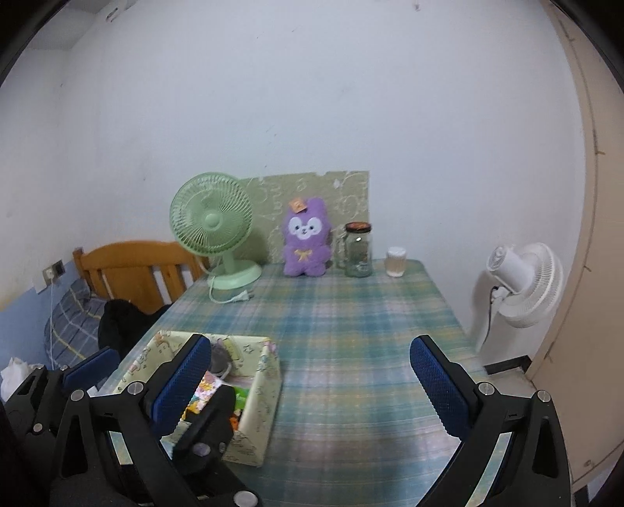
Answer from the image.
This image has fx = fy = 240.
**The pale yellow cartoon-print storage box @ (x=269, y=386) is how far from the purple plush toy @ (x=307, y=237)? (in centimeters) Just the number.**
44.6

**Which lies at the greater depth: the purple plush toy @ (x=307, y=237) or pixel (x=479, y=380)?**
purple plush toy @ (x=307, y=237)

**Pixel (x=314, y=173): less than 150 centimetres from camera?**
yes

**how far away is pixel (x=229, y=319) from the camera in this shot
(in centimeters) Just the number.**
52.4

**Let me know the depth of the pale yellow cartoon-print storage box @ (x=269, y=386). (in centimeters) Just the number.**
27.6

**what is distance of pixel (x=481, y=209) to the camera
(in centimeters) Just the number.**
64.4

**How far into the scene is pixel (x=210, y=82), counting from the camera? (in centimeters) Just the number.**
55.1

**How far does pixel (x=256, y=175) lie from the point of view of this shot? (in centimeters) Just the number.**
68.5

